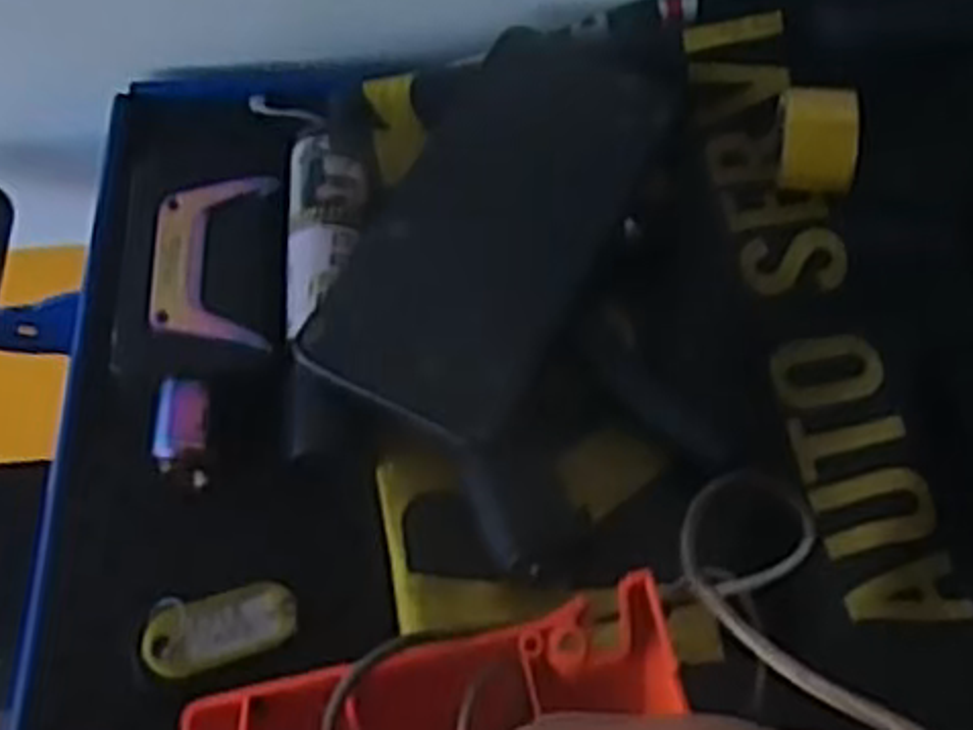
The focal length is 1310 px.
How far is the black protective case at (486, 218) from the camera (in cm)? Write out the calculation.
Edges: (608, 47), (386, 409)
Actual span ~ 15.0 cm
Apparent span = sqrt((608 - 386)**2 + (409 - 47)**2) = 425 px
Distance = focal length * actual span / apparent span = 1310 * 15.0 / 425 = 46.2 cm
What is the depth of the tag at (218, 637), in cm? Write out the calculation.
Edges: (139, 645), (298, 617)
Actual span ~ 5.1 cm
Apparent span = sqrt((298 - 139)**2 + (645 - 617)**2) = 161 px
Distance = focal length * actual span / apparent span = 1310 * 5.1 / 161 = 41.5 cm
